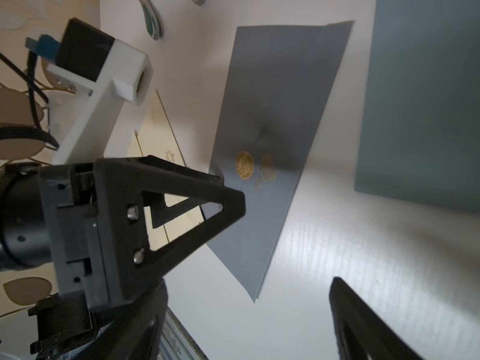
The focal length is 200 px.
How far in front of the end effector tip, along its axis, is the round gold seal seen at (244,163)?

4.5 in.

